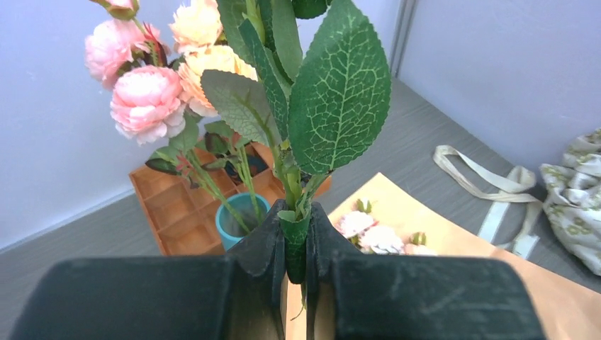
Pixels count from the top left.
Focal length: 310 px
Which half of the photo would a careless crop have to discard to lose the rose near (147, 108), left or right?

Left

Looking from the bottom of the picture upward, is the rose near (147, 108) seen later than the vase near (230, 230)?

Yes

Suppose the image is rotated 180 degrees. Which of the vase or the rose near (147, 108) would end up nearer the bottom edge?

The rose

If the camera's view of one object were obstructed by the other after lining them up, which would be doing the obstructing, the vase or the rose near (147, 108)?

The rose

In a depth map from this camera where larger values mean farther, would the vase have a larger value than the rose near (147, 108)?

Yes

